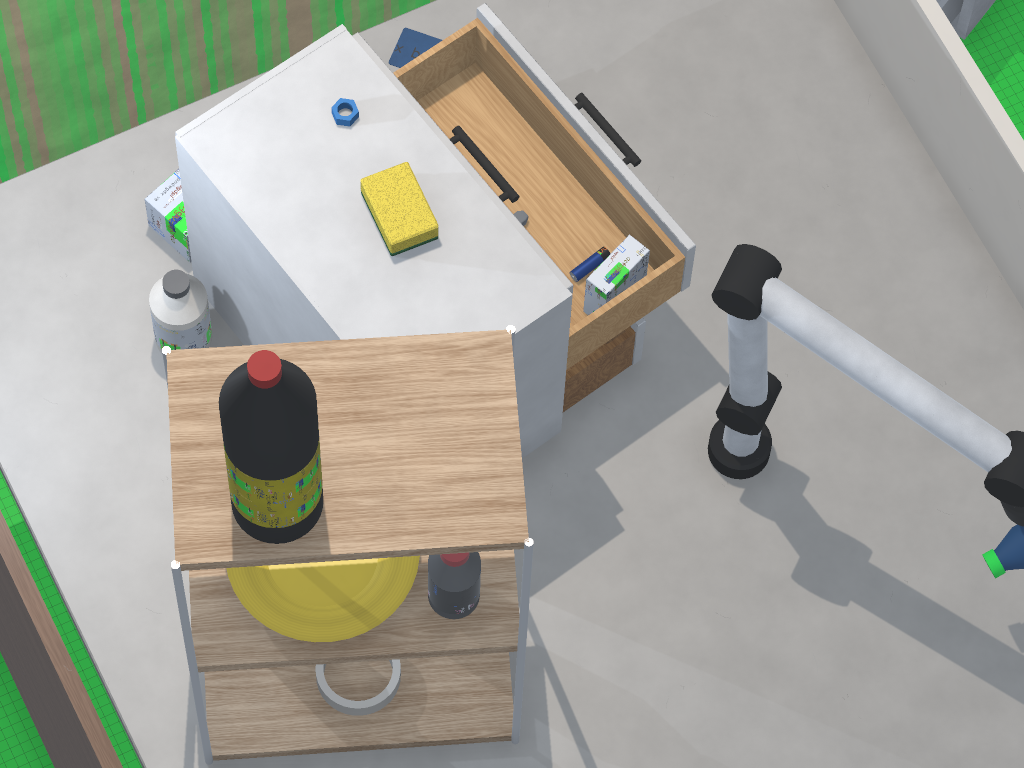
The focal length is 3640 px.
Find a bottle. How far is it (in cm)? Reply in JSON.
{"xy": [454, 583], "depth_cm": 364.6}
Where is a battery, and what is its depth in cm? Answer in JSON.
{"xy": [589, 264], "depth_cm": 407.9}
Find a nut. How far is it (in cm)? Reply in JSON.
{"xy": [345, 105], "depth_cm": 390.2}
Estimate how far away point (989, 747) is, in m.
4.005
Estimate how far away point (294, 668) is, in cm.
400.7
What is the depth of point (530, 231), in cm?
411.0
